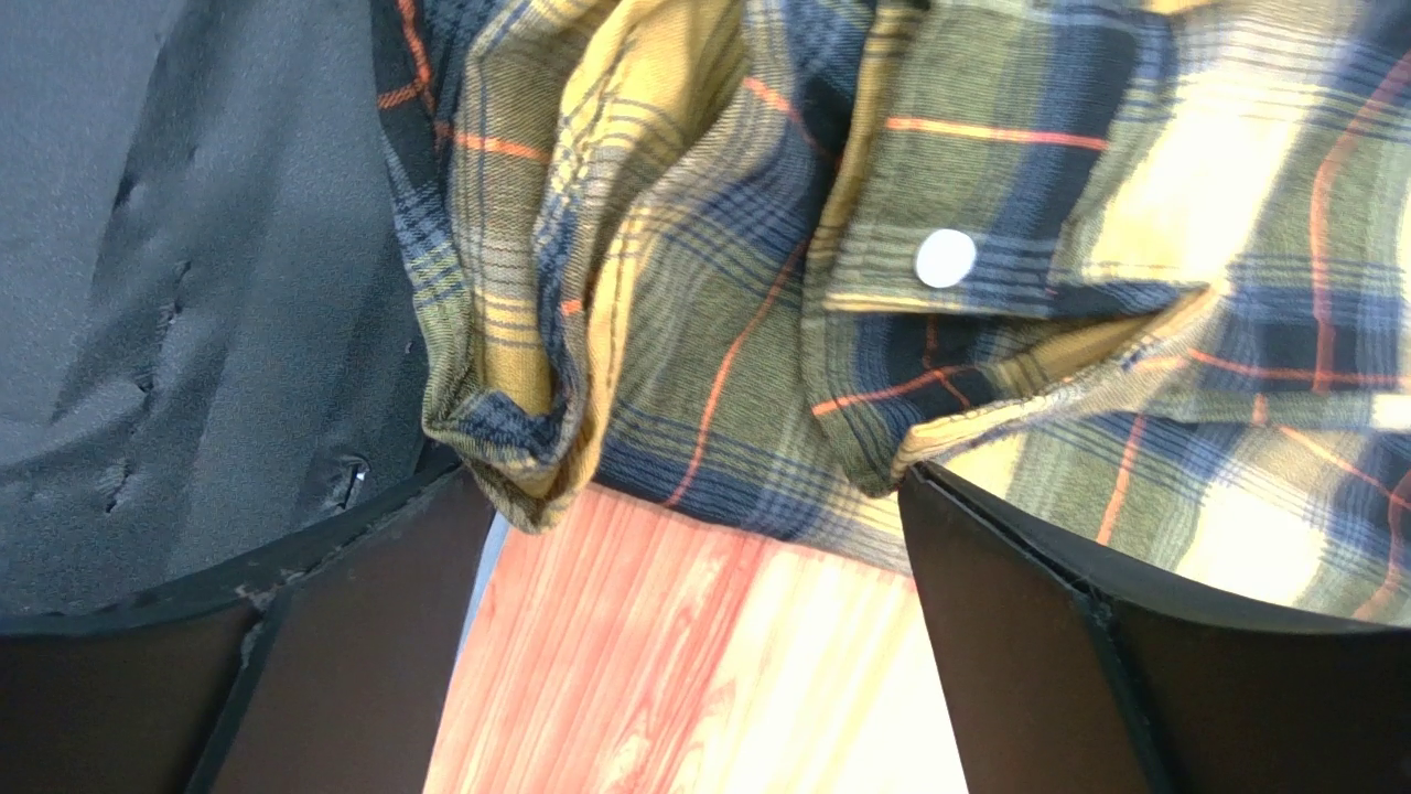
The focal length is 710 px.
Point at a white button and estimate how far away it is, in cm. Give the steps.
Location: (946, 258)
Edges: (928, 286), (961, 231)
Apparent size = sqrt((961 - 928)^2 + (286 - 231)^2) = 64 px
Physical size: about 1.3 cm
Distance from the camera = focal length * physical size / apparent size = 710 * 1.3 / 64 = 14.4 cm
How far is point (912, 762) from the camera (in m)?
0.23
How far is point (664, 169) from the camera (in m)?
0.13
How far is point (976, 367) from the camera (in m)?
0.17
